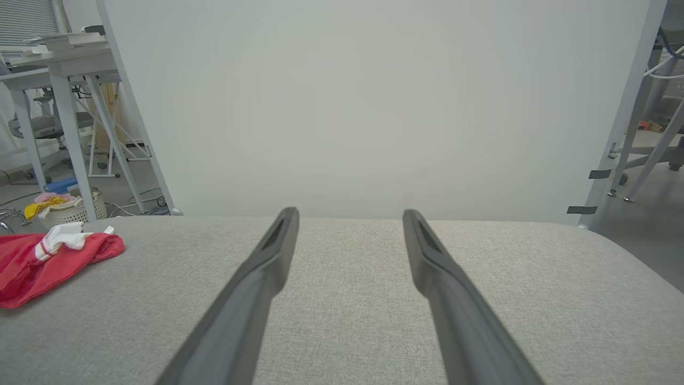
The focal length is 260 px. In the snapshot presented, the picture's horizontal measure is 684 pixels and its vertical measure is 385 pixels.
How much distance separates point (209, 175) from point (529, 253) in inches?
31.21

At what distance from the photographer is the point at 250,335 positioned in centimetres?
6.5

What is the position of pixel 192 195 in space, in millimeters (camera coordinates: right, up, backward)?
(-470, -13, -826)

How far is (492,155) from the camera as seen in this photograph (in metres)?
0.608

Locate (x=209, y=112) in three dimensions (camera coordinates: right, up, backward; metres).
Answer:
(-0.350, 0.211, -0.692)

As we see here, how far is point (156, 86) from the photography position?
2.260 feet

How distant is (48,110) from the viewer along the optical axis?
182.4cm

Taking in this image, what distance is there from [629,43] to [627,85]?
0.081 metres

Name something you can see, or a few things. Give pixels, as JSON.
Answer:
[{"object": "garment", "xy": [42, 262]}]

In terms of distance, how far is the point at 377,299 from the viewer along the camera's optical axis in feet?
1.002

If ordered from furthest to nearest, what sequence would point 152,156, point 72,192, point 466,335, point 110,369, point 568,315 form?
point 72,192 > point 152,156 > point 568,315 > point 110,369 > point 466,335

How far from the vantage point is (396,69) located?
0.568 metres

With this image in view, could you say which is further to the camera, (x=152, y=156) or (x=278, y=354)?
(x=152, y=156)

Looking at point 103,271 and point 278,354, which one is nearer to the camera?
point 278,354

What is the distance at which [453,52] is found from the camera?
53.6 cm

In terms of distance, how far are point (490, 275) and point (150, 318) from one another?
414mm

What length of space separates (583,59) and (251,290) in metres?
0.728

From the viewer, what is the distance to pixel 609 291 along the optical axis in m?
0.300
